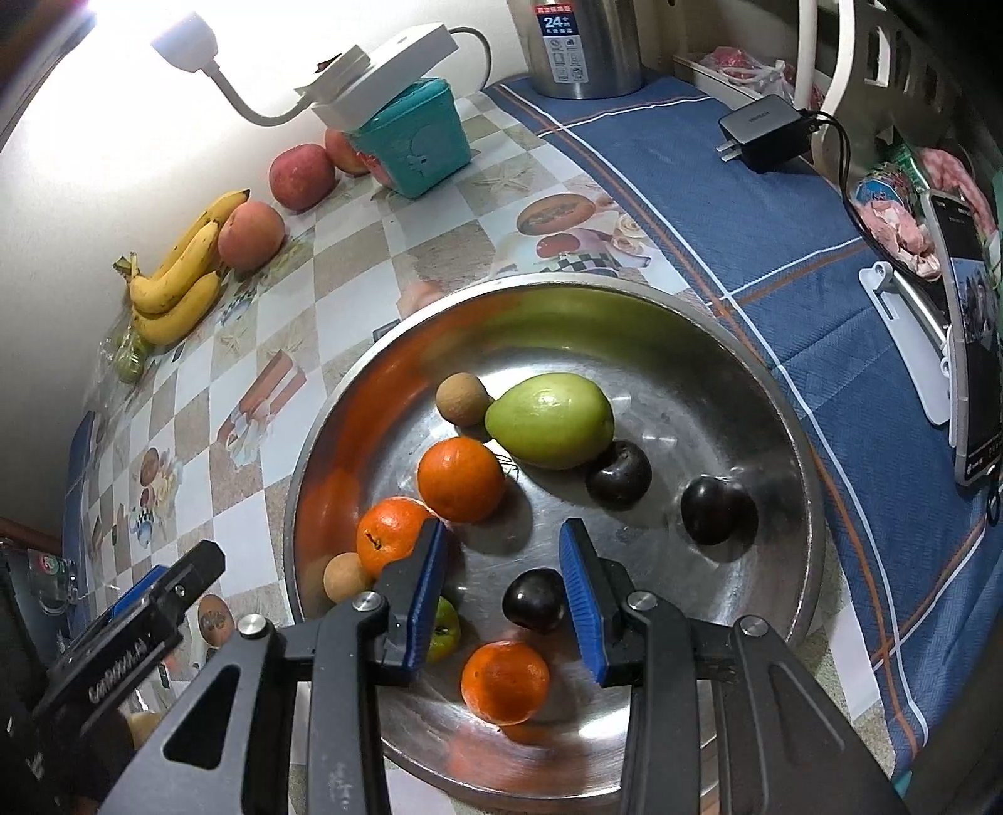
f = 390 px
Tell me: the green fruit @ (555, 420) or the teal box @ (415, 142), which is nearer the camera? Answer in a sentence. Of the teal box @ (415, 142) and the green fruit @ (555, 420), the one nearer the lens is the green fruit.
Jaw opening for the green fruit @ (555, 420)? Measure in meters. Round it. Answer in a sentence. A gripper closing on the green fruit @ (555, 420) needs an opening of about 0.04 meters.
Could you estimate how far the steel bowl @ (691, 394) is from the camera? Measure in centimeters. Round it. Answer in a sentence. The range from the camera to the steel bowl @ (691, 394) is 16 centimeters.
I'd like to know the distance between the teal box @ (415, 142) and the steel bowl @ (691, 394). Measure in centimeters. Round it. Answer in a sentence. As the crow flies, the teal box @ (415, 142) to the steel bowl @ (691, 394) is 26 centimeters.
